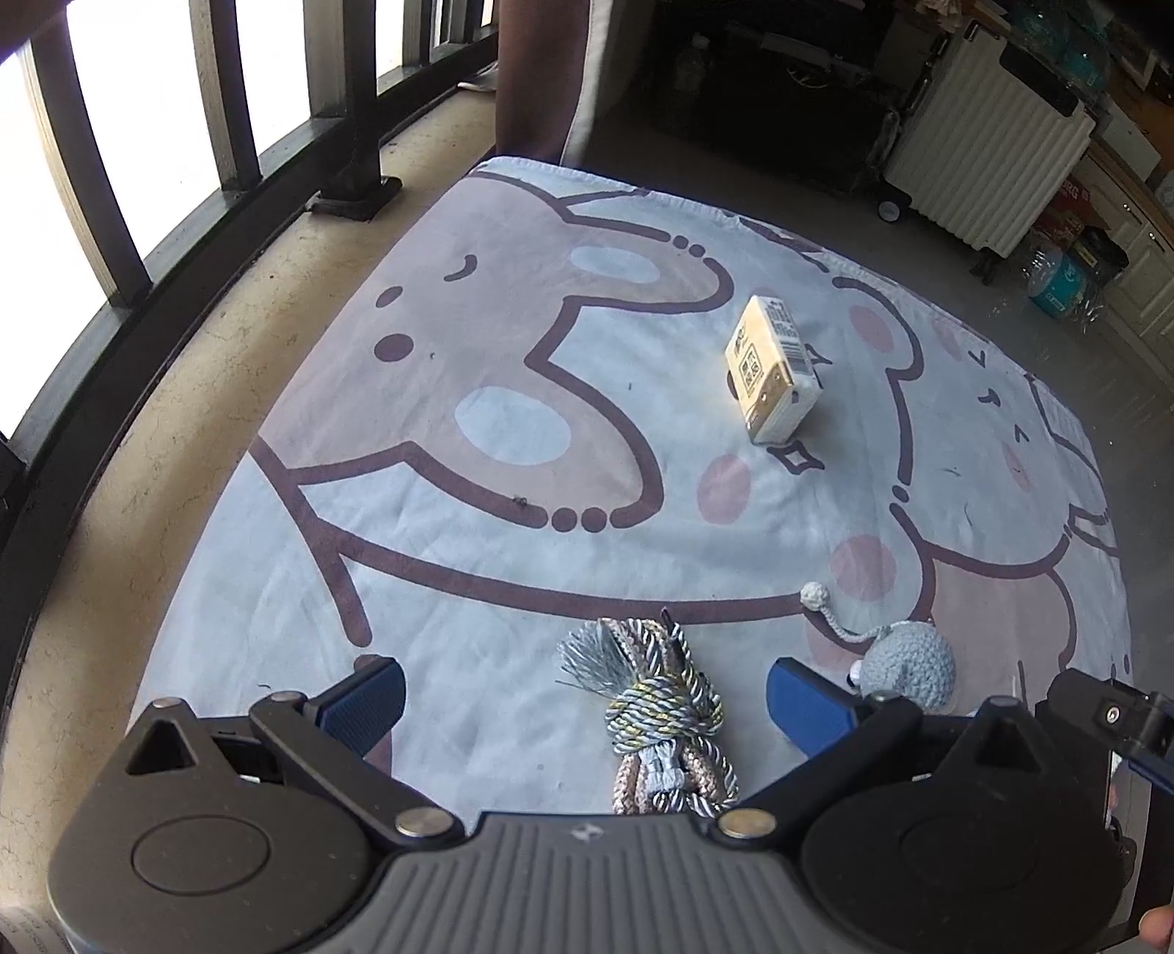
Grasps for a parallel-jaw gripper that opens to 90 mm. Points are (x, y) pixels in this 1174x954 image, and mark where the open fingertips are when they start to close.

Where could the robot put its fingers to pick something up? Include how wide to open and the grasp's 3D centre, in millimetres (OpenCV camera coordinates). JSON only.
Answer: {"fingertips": [[735, 320], [799, 432]], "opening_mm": 89, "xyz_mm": [107, -100, 305]}

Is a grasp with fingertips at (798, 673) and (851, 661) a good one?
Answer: No

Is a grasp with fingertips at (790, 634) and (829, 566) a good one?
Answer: Yes

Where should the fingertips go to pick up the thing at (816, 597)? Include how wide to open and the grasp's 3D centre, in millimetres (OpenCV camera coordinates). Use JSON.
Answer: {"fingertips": [[797, 636], [836, 575]], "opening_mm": 44, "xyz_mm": [119, 34, 266]}

